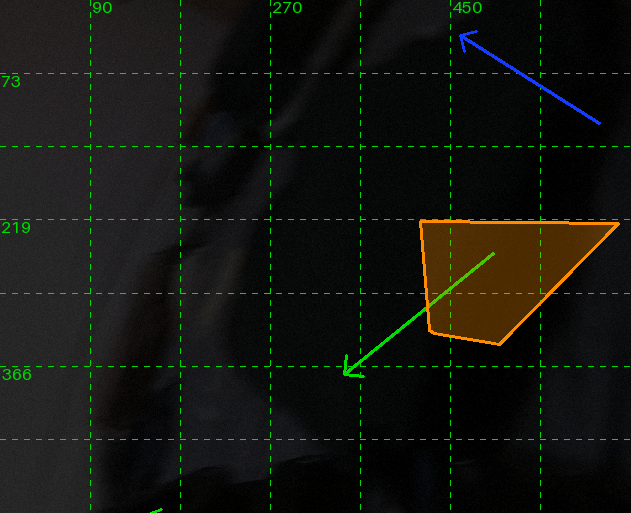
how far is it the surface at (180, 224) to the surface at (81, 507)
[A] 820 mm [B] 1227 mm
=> [B]
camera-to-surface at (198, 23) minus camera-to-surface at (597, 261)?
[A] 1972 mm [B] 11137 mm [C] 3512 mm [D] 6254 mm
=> [A]
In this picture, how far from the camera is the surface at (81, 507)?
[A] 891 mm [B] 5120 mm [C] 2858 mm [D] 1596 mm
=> [D]
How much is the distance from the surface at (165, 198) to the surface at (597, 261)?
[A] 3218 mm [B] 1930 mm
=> [B]
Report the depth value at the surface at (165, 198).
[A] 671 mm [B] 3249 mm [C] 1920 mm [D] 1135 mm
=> [C]
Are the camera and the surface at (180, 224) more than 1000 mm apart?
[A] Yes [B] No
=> [A]
